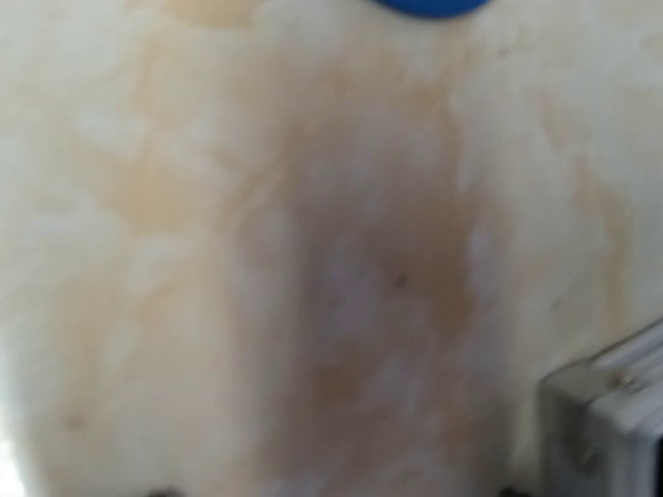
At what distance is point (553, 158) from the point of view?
0.11 m

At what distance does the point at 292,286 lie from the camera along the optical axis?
0.10 metres

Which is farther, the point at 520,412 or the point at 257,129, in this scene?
the point at 520,412

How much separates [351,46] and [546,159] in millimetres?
52

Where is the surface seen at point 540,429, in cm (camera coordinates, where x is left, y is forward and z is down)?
(-5.4, 12.5, 4.6)

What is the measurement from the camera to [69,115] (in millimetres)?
79

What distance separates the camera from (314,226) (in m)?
0.10

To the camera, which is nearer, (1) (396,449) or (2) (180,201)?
(2) (180,201)

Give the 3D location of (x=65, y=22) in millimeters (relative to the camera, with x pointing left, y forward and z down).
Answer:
(42, 77, -37)

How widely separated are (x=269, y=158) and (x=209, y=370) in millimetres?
40

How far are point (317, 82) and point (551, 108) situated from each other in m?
0.06

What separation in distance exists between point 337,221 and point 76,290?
4.8 cm

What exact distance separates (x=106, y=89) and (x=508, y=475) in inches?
4.92

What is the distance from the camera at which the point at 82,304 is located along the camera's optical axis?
85mm

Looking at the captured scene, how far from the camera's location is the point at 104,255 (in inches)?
3.34

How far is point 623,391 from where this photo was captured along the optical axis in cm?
10.5

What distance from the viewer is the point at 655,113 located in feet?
0.41

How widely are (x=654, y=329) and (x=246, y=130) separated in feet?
0.40

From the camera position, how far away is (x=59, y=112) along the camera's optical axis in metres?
0.08

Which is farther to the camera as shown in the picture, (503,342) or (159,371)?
(503,342)

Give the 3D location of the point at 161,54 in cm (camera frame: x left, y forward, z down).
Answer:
(2.8, 8.3, -3.2)
